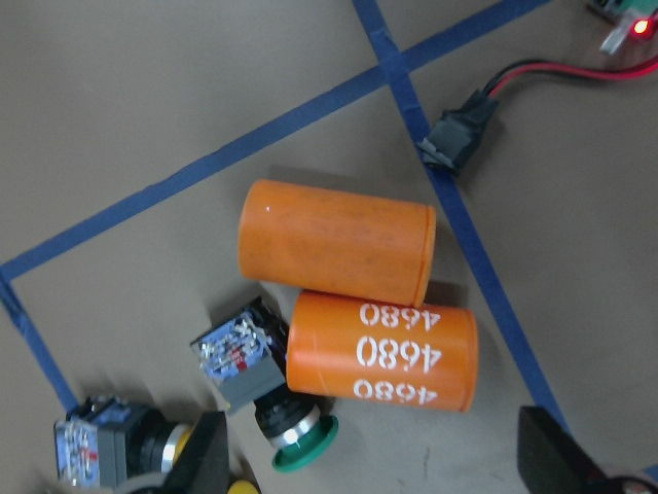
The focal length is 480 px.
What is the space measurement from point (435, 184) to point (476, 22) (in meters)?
0.07

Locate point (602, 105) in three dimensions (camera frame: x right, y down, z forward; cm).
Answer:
(12.3, -6.5, 21.7)

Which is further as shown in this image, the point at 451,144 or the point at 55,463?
the point at 55,463

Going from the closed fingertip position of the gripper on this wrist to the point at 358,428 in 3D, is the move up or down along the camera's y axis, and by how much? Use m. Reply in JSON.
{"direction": "down", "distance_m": 0.040}

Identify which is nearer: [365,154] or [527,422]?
[527,422]

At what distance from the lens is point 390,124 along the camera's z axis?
22.8 centimetres

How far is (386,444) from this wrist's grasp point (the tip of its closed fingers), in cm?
11.0

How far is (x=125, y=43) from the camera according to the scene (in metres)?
0.24

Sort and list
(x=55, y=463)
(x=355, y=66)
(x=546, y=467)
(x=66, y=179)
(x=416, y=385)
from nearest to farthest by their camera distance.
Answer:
(x=546, y=467)
(x=416, y=385)
(x=355, y=66)
(x=66, y=179)
(x=55, y=463)

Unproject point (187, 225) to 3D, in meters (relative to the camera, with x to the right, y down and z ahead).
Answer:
(-0.075, -0.012, 0.249)

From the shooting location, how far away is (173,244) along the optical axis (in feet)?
0.82

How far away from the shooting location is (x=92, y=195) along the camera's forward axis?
252mm

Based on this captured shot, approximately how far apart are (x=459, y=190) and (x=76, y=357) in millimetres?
228

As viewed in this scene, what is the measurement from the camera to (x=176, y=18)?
9.09 inches

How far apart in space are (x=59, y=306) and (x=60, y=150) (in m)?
0.09

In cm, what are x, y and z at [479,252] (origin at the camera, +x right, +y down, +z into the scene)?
(7.3, 0.2, 23.4)

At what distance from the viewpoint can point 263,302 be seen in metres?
0.25

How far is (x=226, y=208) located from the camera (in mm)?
245

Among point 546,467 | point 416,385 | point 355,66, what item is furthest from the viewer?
point 355,66

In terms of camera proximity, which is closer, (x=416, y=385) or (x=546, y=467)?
(x=546, y=467)

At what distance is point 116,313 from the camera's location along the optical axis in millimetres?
263

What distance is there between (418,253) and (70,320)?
7.86 inches

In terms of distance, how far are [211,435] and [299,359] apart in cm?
7.9

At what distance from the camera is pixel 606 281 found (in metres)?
0.23

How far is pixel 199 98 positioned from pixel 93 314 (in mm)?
133

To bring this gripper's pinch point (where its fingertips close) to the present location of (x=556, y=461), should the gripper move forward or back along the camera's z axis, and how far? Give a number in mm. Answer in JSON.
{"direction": "back", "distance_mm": 43}

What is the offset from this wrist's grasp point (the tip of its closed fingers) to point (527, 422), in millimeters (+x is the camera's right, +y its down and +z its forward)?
(44, -8, -24)
